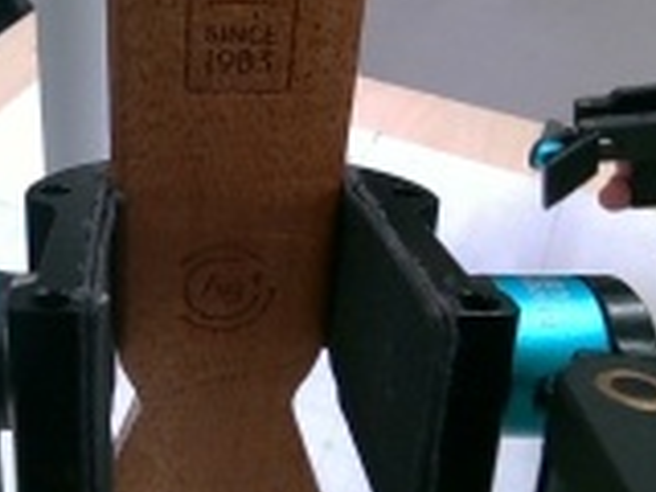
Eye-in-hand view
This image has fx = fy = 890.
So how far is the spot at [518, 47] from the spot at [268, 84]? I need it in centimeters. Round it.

roughly 219cm

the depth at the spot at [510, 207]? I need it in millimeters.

Somewhere near 614mm.

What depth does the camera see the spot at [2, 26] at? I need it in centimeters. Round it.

It's about 146cm away.

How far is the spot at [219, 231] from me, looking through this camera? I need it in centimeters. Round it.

Somewhere near 9cm.

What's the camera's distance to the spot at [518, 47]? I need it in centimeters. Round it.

The spot at [518, 47] sits about 219cm away.

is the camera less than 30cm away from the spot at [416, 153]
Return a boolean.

False

